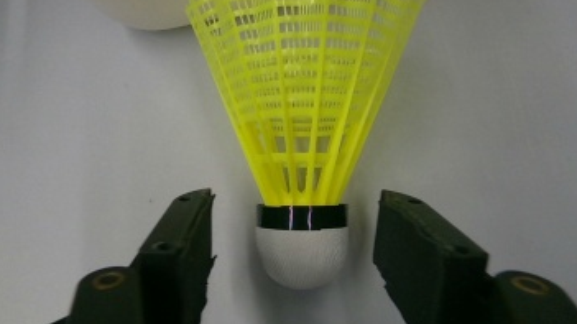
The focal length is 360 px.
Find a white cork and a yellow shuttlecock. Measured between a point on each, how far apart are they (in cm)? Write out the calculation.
White cork: pixel (301, 257), depth: about 9.3 cm
Yellow shuttlecock: pixel (303, 115), depth: about 8.9 cm
Offset across the image: about 3.6 cm
Depth offset = 9.3 - 8.9 = 0.4 cm
Distance = sqrt(offset across the image^2 + depth offset^2) = sqrt(3.6^2 + 0.4^2) = 3.6 cm
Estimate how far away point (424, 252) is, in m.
0.07
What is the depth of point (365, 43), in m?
0.09
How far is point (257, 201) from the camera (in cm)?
12.3
